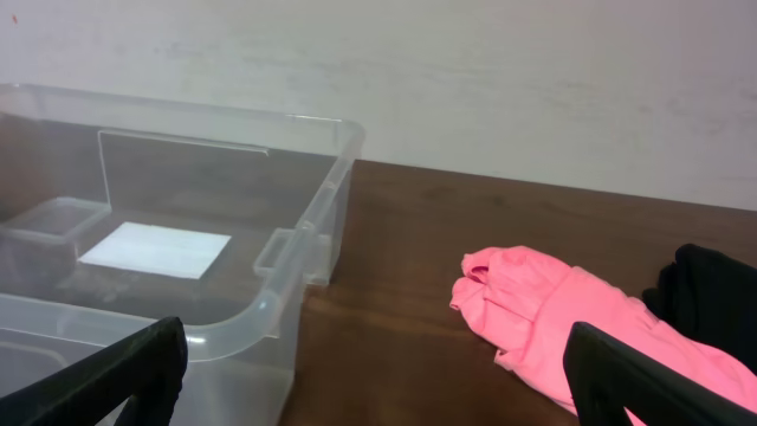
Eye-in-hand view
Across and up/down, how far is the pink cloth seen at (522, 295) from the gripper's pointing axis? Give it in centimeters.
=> Right by 11.4 centimeters; down by 11.3 centimeters.
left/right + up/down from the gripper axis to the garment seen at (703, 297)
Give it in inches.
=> Right by 10.6 inches; down by 4.8 inches.
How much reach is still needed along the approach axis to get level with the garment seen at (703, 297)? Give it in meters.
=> 0.185 meters.
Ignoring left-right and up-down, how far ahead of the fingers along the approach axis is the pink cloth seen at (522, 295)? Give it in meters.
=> 0.175 meters.
